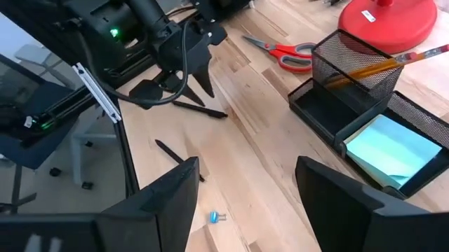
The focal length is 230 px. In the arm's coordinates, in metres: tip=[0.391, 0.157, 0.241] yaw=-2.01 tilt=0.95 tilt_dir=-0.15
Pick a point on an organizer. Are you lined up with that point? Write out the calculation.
Organizer: pixel (330, 111)
Going straight down, the gripper lands at: (303, 227)
Error right in the image ≈ 0.069 m
Error up in the image ≈ 0.171 m
Image right, in the arm's axes = (cos(yaw), sin(yaw)) = (cos(-2.01), sin(-2.01)) = (-0.425, -0.905)
Image up, in the arm's axes = (-sin(yaw), cos(yaw)) = (0.905, -0.425)
Move = error right × image right + error up × image up = 0.069 × (-0.425, -0.905) + 0.171 × (0.905, -0.425) = (0.125, -0.135) m
Goal = tip + move = (0.391, 0.157) + (0.125, -0.135) = (0.516, 0.022) m
Distance to move = √(0.125² + (-0.135)²) = 0.184 m
Lined up (within 0.02 m)? 0.184 ≥ 0.02, so no
